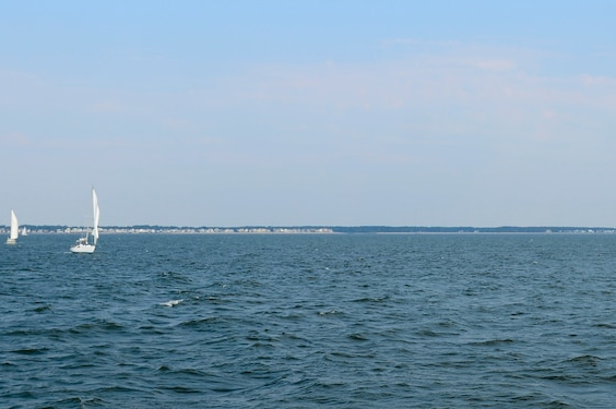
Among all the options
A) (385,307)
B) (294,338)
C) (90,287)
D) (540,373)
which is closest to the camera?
(540,373)

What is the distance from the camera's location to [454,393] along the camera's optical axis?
78.2 feet

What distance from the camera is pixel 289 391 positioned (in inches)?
965

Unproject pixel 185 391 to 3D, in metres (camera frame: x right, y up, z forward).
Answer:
(-3.55, -5.40, 24.80)

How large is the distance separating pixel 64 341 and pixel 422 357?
15167 mm

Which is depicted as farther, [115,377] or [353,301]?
[353,301]

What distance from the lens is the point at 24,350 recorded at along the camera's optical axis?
33.3 meters

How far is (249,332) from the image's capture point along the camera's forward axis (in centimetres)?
3843

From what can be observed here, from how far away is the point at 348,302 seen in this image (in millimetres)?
53114

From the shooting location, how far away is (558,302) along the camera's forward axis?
2065 inches

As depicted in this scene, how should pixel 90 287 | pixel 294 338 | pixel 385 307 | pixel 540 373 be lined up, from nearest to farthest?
1. pixel 540 373
2. pixel 294 338
3. pixel 385 307
4. pixel 90 287

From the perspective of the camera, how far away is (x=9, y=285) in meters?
71.1

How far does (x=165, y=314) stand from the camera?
154ft

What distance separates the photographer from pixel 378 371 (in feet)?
90.5

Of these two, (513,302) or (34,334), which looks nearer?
(34,334)

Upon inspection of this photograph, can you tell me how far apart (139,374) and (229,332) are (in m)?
11.3

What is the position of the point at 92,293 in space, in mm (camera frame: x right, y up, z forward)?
(-15239, -6364, 61046)

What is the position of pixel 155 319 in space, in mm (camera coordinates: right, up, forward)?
(-7866, -5946, 44548)

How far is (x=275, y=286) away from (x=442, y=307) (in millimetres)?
22837

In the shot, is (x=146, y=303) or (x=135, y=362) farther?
(x=146, y=303)

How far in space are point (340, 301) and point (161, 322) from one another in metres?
14.5

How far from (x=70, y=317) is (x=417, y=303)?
20.3m

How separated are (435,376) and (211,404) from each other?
7438mm
